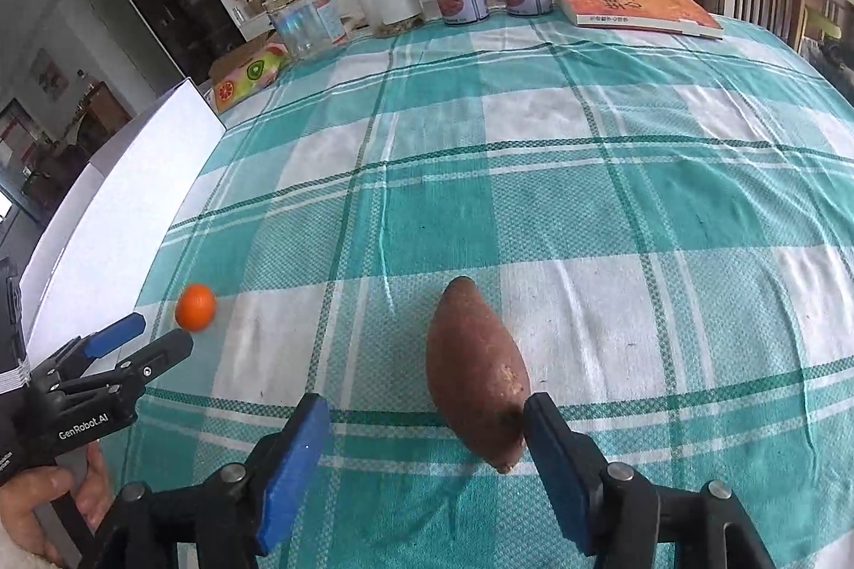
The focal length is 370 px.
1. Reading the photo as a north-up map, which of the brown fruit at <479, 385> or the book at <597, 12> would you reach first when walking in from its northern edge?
the book
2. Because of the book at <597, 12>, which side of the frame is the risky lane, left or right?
right
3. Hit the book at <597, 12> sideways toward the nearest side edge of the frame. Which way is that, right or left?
right
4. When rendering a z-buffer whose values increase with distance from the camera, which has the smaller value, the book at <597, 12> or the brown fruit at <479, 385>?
the brown fruit
